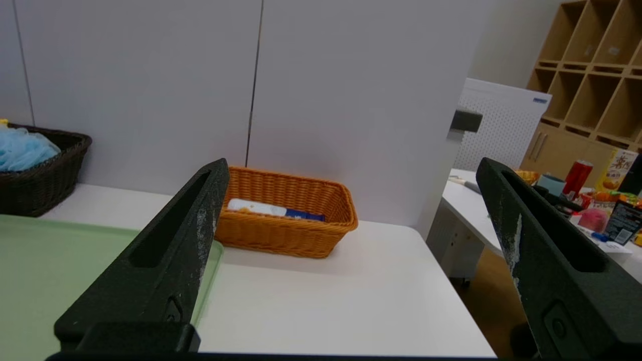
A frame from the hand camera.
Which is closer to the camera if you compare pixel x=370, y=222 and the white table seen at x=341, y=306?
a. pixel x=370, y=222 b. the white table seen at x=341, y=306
b.
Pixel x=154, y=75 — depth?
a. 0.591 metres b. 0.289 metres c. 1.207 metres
a.
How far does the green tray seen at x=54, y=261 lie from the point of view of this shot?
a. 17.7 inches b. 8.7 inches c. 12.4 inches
a.
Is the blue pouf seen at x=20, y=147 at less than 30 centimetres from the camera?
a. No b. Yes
a.
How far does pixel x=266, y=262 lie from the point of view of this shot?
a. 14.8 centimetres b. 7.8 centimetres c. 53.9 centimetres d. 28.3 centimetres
c.
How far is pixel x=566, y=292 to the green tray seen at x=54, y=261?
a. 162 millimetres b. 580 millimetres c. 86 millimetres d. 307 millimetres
b.
